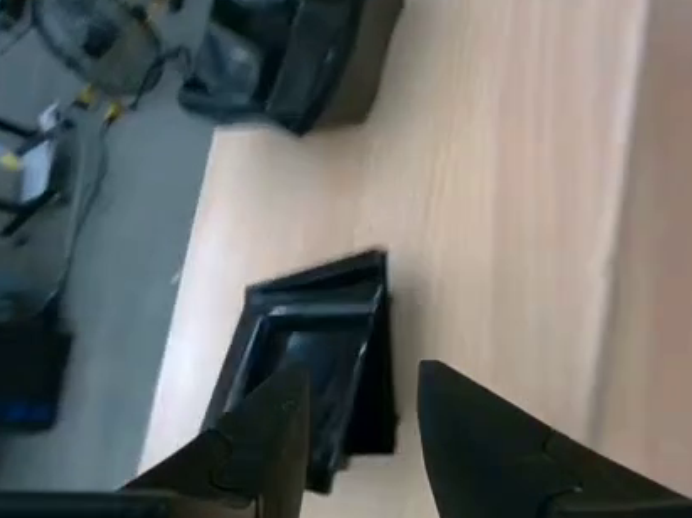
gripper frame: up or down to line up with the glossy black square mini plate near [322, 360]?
Down.
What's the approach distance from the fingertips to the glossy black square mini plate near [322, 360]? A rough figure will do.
Around 0.06 m.
